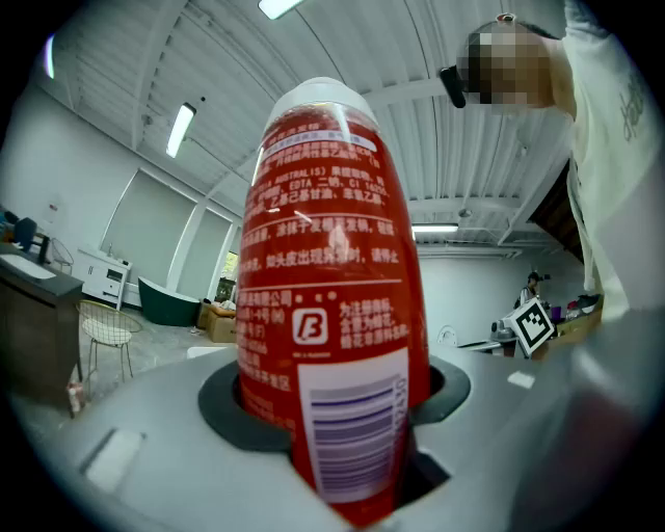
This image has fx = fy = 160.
What's the 3D distance the bottle at 327,260 to the spot at 436,322? Answer: ~12.0 ft.
Am I right that the spot at 231,302 is closer to the camera than the bottle at 327,260, or not? Return a boolean. Answer: False
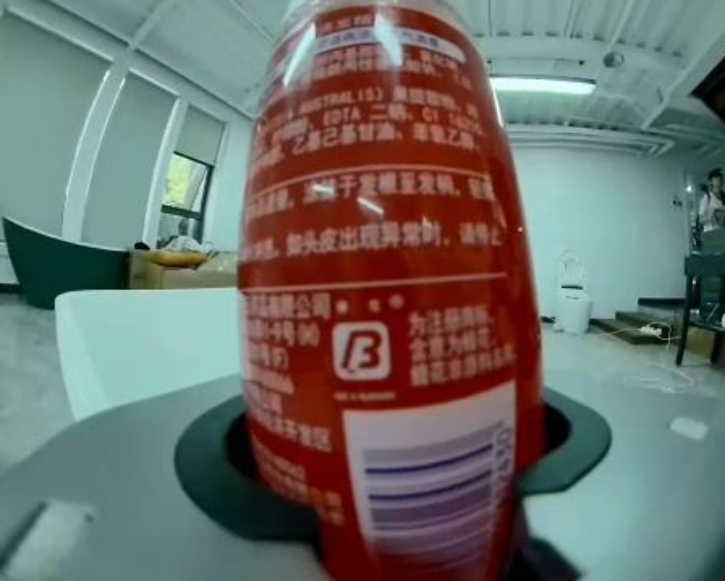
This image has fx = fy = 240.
What's the 3D distance the spot at 586,120 to the spot at 552,266? Answer: ~6.9 ft.
Am I right that the spot at 518,60 is closer to the camera than the spot at 534,212, or not? Return a boolean. Answer: True
